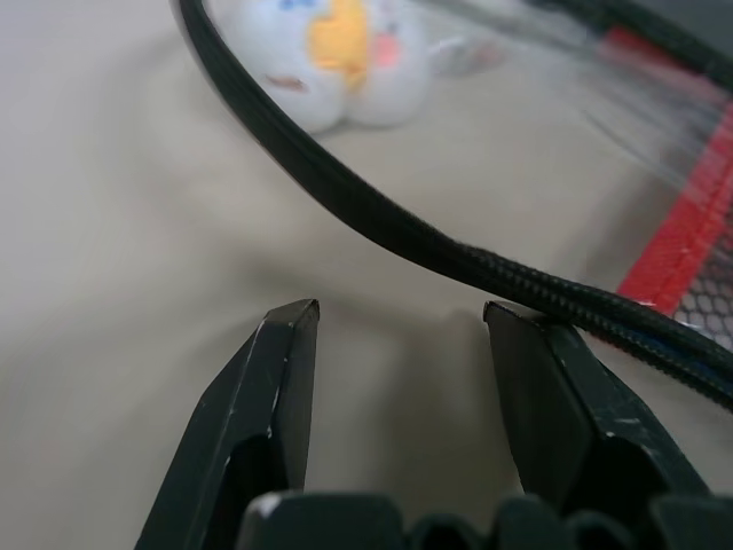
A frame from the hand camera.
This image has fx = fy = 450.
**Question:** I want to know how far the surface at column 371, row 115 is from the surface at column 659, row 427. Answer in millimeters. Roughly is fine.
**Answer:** The surface at column 371, row 115 and the surface at column 659, row 427 are 119 millimetres apart.

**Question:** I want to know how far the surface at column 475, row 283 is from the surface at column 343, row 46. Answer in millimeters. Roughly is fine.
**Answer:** The surface at column 475, row 283 and the surface at column 343, row 46 are 90 millimetres apart.

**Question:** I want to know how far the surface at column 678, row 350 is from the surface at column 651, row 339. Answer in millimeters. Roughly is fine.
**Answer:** The surface at column 678, row 350 and the surface at column 651, row 339 are 5 millimetres apart.

